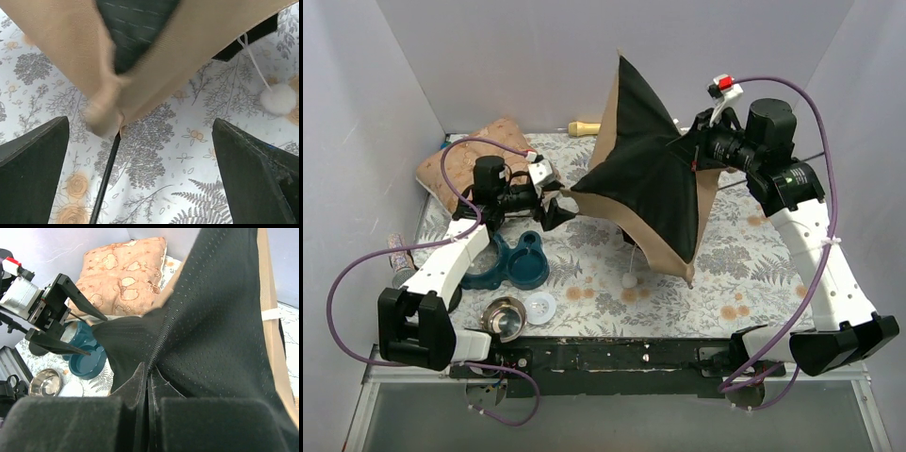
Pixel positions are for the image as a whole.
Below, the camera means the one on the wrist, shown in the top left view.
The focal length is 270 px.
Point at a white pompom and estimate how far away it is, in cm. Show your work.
Position in the image: (278, 99)
Edges: (270, 86), (289, 113)
Size in the image = sqrt((289 - 270)**2 + (113 - 86)**2) = 33 px
True size ~ 4.5 cm
Distance from the camera = focal length * true size / size in the image = 270 * 4.5 / 33 = 36.8 cm
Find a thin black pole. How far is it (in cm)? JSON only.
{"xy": [100, 192], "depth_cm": 33.4}
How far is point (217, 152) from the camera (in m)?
0.142
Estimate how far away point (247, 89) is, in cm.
37.8
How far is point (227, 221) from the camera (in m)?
0.312
